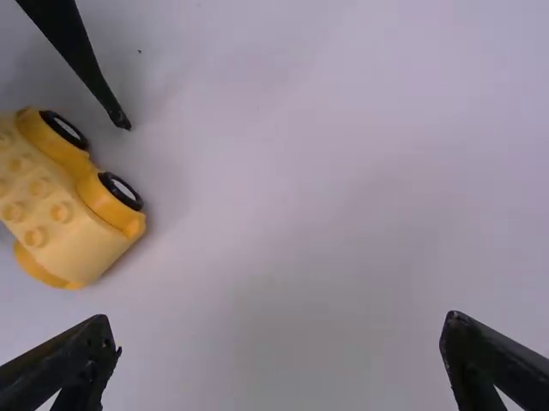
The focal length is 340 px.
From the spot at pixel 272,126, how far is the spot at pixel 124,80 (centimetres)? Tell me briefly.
About 9.3 cm.
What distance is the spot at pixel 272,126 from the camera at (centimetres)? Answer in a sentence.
Its depth is about 19.3 cm.
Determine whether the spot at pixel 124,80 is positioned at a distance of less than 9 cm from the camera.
no
